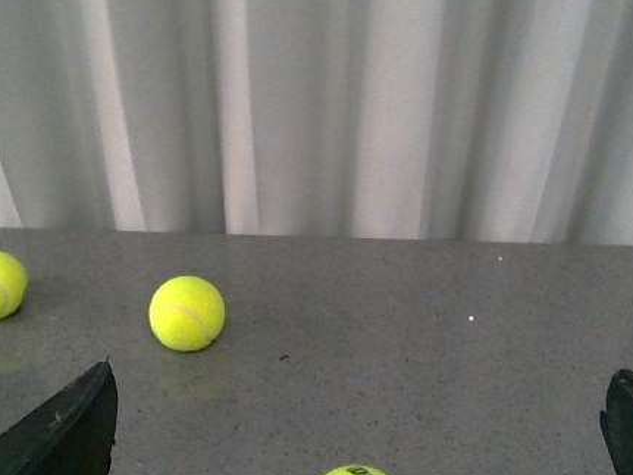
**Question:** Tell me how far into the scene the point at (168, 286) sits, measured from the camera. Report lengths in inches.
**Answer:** Roughly 20.4 in

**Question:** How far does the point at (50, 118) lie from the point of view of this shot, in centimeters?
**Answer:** Roughly 68.7 cm

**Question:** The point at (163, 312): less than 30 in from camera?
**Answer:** Yes

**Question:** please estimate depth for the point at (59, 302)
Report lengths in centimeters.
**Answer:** Roughly 59.2 cm

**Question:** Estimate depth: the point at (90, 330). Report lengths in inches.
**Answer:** Roughly 21.9 in

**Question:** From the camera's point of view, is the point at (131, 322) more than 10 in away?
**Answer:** Yes

